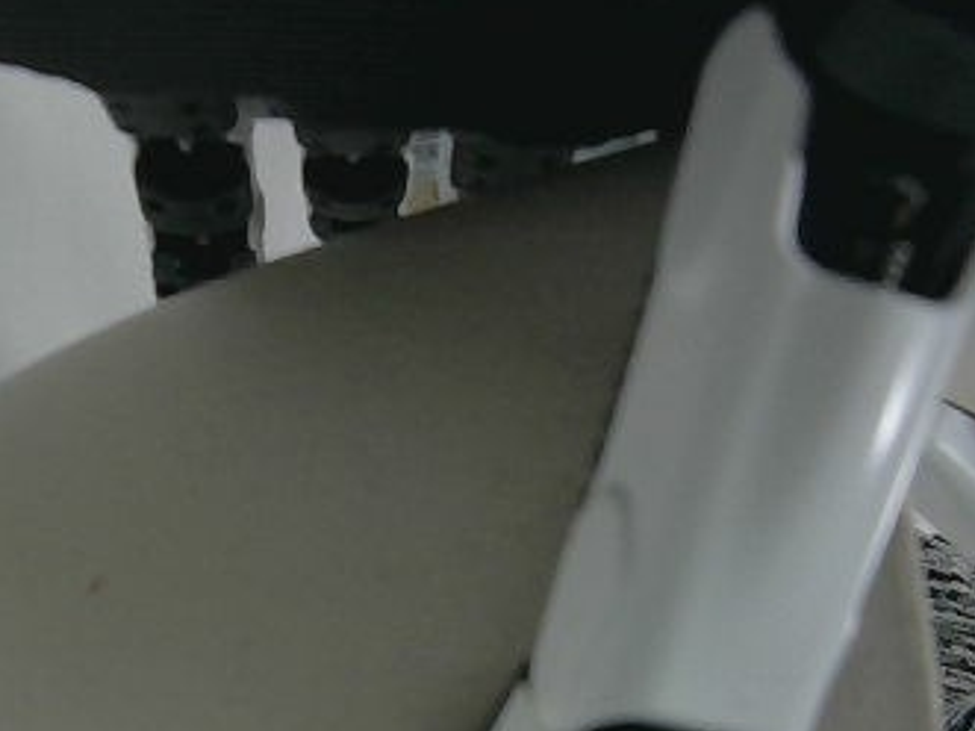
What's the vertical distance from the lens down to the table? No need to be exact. 247 millimetres.
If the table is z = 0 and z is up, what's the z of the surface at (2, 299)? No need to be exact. 0 millimetres.
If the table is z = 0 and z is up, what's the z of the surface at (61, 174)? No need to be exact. 0 millimetres.
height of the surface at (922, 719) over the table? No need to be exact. 266 millimetres.
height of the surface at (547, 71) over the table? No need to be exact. 240 millimetres.
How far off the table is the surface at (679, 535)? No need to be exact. 247 millimetres.
